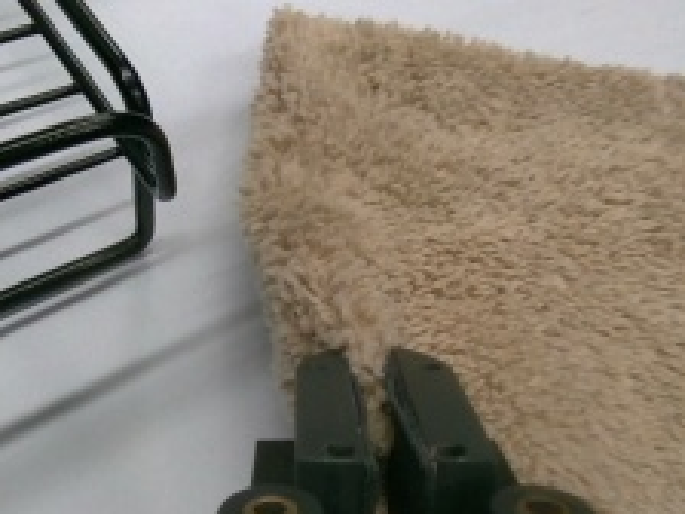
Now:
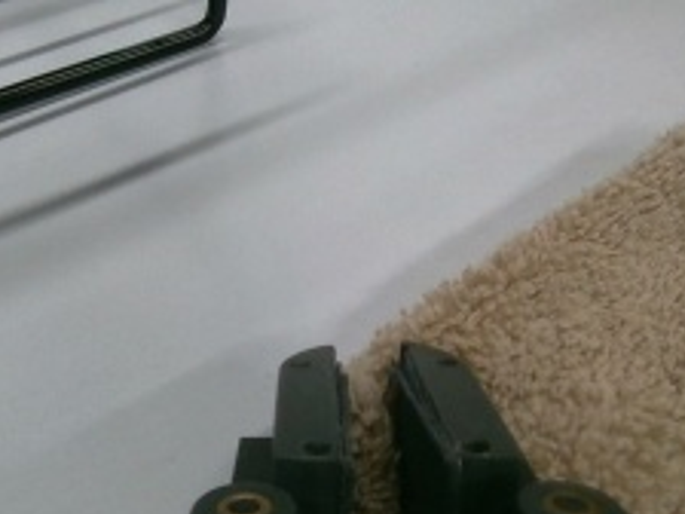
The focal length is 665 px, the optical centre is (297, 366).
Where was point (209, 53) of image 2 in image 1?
[138, 266]
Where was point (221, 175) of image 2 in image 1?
[143, 409]
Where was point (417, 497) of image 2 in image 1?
on the gripper
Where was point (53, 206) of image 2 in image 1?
out of view
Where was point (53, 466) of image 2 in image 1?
out of view
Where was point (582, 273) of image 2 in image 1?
out of view
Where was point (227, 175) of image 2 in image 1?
[149, 409]
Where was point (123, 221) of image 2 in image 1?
[40, 467]
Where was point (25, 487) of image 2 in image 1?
out of view
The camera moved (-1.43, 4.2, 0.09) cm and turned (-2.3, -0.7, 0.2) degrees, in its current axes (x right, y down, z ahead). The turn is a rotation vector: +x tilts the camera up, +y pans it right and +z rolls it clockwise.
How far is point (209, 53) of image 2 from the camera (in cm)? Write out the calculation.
Match in image 1: (138, 266)
Lens distortion: small
Corrected for the turn = (138, 266) rotated by (2.3, 0.7, -0.2) degrees = (145, 239)
Disparity in y = 239 - 53 = 186 px
Pixels from centre = 239 - 366 = -127 px
Depth = (focal length · move down - pixels from centre · move ahead) / disparity = (665 · 4.2 - (-127) · 0.09) / 186 = (2793 - (-11.43)) / 186 = 2804.43 / 186 = 15.1 cm
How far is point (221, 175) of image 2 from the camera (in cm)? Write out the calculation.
Match in image 1: (143, 409)
Lens distortion: small
Corrected for the turn = (143, 409) rotated by (2.3, 0.7, -0.2) degrees = (152, 383)
Disparity in y = 383 - 175 = 208 px
Pixels from centre = 383 - 366 = 17 px
Depth = (focal length · move down - pixels from centre · move ahead) / disparity = (665 · 4.2 - 17 · 0.09) / 208 = (2793 - 1.53) / 208 = 2791.47 / 208 = 13.4 cm
